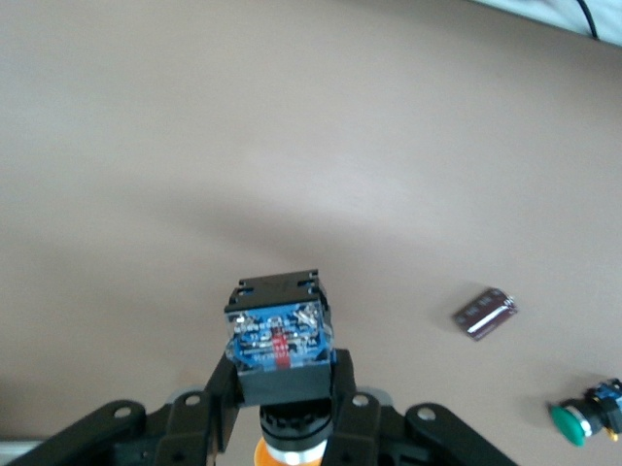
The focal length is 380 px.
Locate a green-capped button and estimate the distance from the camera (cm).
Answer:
(584, 420), 36.3 cm

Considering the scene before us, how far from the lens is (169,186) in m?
0.377

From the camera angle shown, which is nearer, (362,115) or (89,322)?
(362,115)

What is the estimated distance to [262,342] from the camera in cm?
15.1

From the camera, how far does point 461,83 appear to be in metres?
0.360

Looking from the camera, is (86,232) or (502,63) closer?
(502,63)

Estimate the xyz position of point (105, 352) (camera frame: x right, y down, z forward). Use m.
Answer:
(-0.221, 0.126, 0.396)

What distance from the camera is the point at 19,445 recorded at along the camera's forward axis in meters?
0.403

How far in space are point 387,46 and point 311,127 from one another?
10.6 centimetres

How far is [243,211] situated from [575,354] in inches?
14.55

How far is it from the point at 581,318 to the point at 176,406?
0.411 metres

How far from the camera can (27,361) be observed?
39.8cm

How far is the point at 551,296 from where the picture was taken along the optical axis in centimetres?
37.6

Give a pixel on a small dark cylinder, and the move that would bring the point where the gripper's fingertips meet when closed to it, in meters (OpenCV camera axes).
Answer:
(484, 314), offset (0.175, 0.017, 0.195)

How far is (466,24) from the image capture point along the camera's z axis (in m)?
0.355

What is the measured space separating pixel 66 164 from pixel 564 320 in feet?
1.737

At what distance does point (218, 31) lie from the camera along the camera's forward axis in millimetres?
362

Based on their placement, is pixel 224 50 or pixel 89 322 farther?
pixel 89 322

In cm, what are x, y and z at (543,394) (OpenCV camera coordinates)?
(23.9, 16.7, 38.7)

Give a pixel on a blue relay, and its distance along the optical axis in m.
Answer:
(279, 335), 0.151 m
